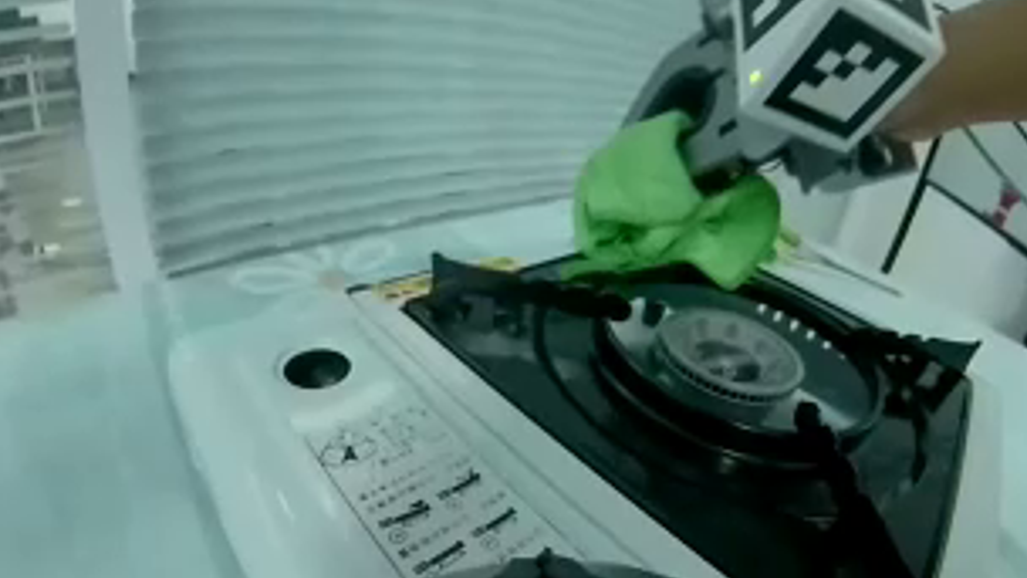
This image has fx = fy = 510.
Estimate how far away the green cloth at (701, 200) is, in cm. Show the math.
Real size ≈ 11.4 cm
Opposite edges: (579, 188), (777, 209)
Size in the image = √((777 − 579)² + (209 − 188)²) = 199 px
Depth = focal length × real size / size in the image = 510 × 11.4 / 199 = 29.2 cm
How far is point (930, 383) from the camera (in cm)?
21.7
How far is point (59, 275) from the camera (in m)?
0.300
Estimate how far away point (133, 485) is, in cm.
20.0
